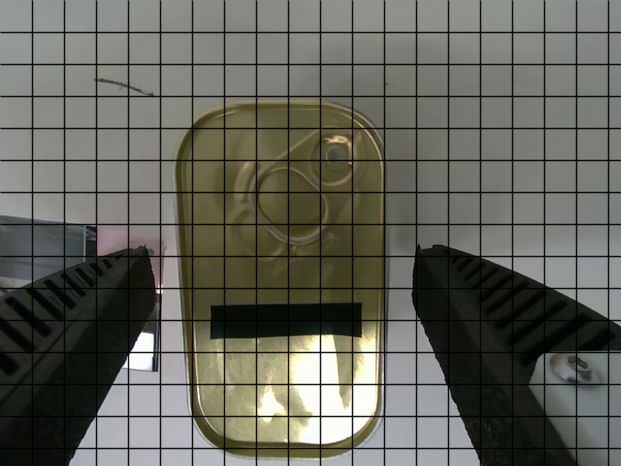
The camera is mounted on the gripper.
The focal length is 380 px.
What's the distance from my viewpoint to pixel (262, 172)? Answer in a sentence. Measured from the camera, pixel (262, 172) is 0.105 metres away.
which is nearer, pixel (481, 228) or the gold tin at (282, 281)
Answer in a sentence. Of pixel (481, 228) and the gold tin at (282, 281), nearest the camera position is the gold tin at (282, 281).
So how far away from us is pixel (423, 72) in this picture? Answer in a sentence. Along the camera's viewing axis, pixel (423, 72) is 0.142 metres out.
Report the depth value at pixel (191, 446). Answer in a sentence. The distance between the lens and pixel (191, 446) is 0.170 metres.
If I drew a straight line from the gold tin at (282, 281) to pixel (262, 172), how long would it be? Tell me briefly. Straight-line distance, the gold tin at (282, 281) to pixel (262, 172): 0.032 metres.
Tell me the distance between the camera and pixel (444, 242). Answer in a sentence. Pixel (444, 242) has a depth from the camera of 0.153 metres.
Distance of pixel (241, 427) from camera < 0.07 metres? No.
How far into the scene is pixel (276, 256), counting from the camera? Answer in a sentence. The distance from the camera to pixel (276, 256) is 0.109 metres.
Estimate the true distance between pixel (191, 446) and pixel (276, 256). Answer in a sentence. The direct distance between pixel (191, 446) and pixel (276, 256) works out to 0.117 metres.
